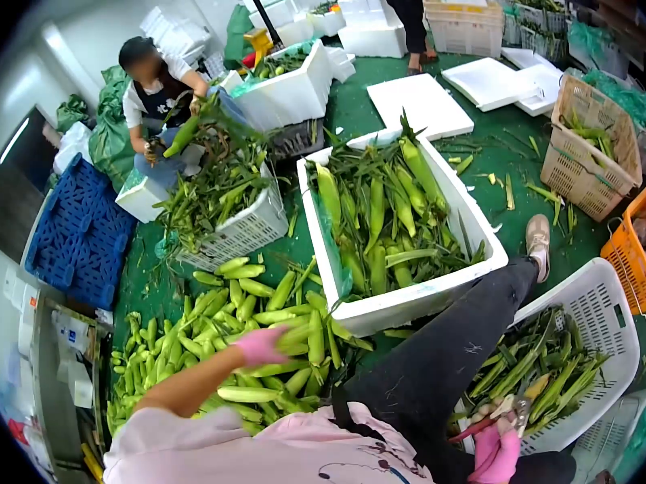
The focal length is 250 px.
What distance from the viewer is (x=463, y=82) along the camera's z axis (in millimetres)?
1096

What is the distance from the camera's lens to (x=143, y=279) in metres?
1.449

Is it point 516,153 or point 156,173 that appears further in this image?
point 156,173

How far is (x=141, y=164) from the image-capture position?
100.2 centimetres

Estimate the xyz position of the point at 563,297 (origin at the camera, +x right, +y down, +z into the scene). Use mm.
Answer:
(836, 201, 542)

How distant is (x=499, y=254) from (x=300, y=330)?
0.514 meters

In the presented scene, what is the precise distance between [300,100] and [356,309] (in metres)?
1.132

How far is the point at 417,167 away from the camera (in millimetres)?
744

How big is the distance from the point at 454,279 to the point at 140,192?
1.505 m

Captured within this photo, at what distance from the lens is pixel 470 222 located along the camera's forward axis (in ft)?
1.923

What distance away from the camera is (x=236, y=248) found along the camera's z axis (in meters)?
1.094

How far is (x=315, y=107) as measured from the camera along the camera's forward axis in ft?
3.920

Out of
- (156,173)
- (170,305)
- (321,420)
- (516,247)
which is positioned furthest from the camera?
(170,305)

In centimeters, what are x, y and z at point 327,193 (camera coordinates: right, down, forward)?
(1.3, -15.2, 77.1)

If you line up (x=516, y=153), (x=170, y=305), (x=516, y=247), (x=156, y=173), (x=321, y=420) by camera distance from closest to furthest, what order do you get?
(x=321, y=420)
(x=516, y=247)
(x=516, y=153)
(x=156, y=173)
(x=170, y=305)

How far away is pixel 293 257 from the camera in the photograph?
1071 millimetres

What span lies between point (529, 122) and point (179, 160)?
2.049m

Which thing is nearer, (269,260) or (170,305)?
(269,260)

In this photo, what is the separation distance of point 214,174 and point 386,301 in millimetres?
879

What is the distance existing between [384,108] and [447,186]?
785mm

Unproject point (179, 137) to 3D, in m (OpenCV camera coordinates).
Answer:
(-0.539, -0.383, 0.752)

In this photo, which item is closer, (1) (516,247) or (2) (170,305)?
(1) (516,247)

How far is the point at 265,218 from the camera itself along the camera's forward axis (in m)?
0.971
